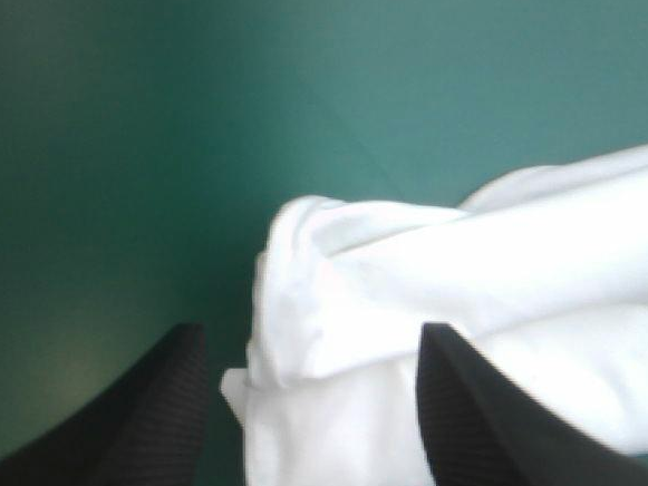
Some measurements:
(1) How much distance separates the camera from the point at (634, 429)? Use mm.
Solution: 257
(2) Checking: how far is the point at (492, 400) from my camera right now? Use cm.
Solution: 9
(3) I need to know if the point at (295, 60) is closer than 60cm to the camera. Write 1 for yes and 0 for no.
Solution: 1
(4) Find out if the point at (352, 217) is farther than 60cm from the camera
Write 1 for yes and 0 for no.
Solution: 0
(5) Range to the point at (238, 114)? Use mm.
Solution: 251
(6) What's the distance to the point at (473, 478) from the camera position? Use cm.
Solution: 9
